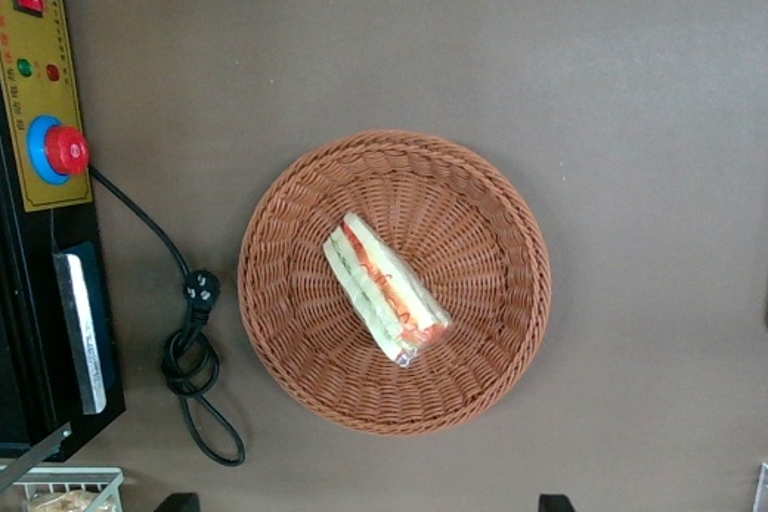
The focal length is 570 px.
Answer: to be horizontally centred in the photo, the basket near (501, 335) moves left.
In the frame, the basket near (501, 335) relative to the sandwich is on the right.
